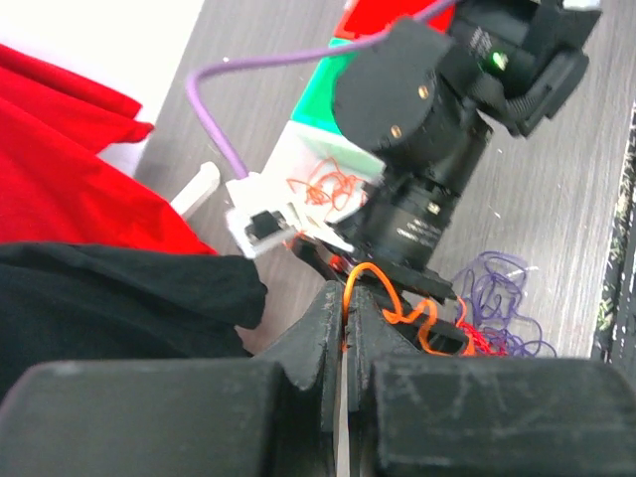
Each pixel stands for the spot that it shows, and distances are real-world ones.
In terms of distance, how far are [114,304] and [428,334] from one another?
23.4 centimetres

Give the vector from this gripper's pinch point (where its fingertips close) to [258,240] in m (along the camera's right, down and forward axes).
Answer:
(-0.043, -0.017, 0.105)

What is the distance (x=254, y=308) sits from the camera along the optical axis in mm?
403

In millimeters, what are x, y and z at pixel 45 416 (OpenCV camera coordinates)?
(-20, 13, 34)

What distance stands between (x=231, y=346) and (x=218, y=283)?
0.082 meters

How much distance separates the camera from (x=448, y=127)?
0.224 metres

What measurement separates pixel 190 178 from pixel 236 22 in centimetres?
28.8

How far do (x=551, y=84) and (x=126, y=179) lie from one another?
0.486 metres

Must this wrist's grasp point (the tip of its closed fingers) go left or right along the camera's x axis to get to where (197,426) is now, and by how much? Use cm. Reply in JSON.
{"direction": "left", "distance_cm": 1.8}

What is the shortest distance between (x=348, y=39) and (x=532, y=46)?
0.340 m

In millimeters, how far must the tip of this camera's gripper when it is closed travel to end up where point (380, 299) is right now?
99

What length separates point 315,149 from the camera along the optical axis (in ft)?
1.804

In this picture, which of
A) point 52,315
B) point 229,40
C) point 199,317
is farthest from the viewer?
point 229,40

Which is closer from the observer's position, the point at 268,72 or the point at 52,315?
the point at 52,315

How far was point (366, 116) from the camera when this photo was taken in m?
0.212

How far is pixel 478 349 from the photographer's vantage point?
0.421 m

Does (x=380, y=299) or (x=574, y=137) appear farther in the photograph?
(x=574, y=137)

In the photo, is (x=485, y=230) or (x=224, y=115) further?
(x=224, y=115)

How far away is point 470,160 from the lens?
266 mm

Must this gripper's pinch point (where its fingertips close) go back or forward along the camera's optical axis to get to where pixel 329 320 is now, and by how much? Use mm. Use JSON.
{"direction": "back", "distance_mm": 42}

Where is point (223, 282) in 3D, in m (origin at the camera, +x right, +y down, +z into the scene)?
(-0.084, 0.040, 0.391)

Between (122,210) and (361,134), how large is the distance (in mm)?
458

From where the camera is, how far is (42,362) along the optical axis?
12.59 inches

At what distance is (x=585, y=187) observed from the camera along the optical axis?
0.437m

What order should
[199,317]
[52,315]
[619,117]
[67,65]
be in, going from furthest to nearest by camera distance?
[67,65] > [619,117] > [199,317] > [52,315]

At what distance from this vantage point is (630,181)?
420 mm

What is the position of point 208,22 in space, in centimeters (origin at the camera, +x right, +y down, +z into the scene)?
(-19.4, -38.4, 77.7)
